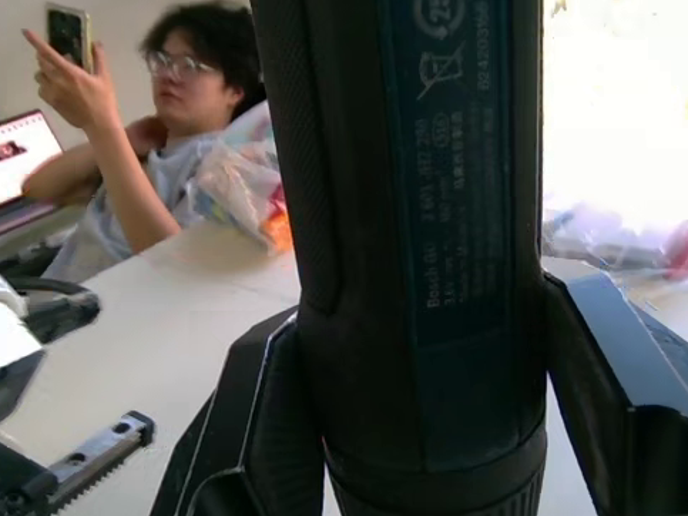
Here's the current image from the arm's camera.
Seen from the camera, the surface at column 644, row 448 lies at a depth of 0.06 meters.
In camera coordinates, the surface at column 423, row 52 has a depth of 0.06 meters.
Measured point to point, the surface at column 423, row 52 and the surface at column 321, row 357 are 0.04 meters apart.
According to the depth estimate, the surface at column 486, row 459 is 0.08 meters from the camera.
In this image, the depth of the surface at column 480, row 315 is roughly 0.07 meters.
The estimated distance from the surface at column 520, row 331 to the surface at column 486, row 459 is 0.02 meters.
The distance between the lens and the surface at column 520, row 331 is 0.07 meters.
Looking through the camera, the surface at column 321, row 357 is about 0.08 meters away.
